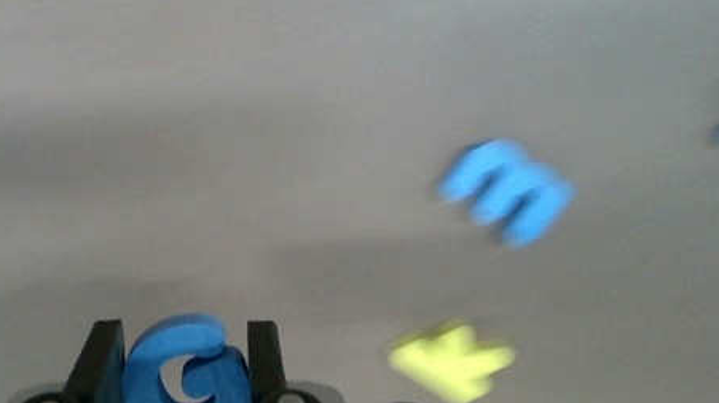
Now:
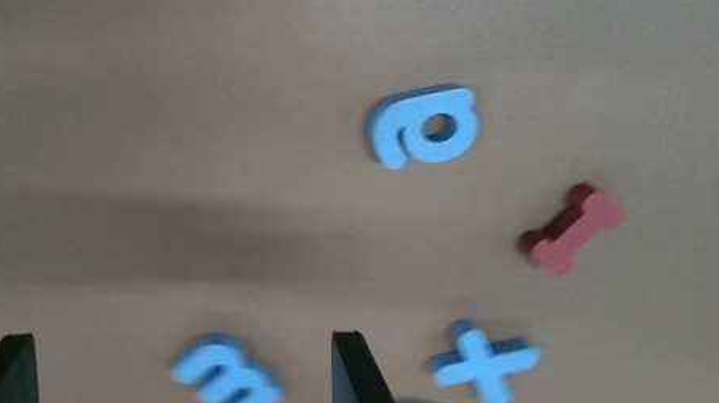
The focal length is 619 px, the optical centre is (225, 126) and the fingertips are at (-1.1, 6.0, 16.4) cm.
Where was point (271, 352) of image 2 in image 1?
[550, 142]
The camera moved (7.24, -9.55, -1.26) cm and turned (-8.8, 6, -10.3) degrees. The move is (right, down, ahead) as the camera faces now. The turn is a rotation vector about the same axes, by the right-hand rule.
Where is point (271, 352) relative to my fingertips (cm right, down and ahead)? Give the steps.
Match in image 1: (550, 142)
Lens distortion: small
Corrected for the turn = (550, 142) rotated by (8.8, -6, 10.3) degrees = (473, 98)
Disparity in y = 98 - 352 = -254 px
Pixels from centre = 98 - 126 = -28 px
Depth = (focal length * move down - pixels from centre * move ahead) / disparity = (619 * (-9.55) - (-28) * (-1.26)) / (-254) = (-5911.45 - 35.28) / (-254) = -5946.73 / (-254) = 23.4 cm
Right of the camera = (x - centre x) * depth / focal length = (271 - 225) * 23.4 / 619 = 1.7 cm
Down from the camera = (y - centre y) * depth / focal length = (352 - 126) * 23.4 / 619 = 8.5 cm
Offset = (right, down, depth) - fingertips = (1.7, 8.5, 23.4) - (-1.1, 6.0, 16.4) = (2.8, 2.5, 7.0) cm
If I closed now, would that point be between the fingertips? no
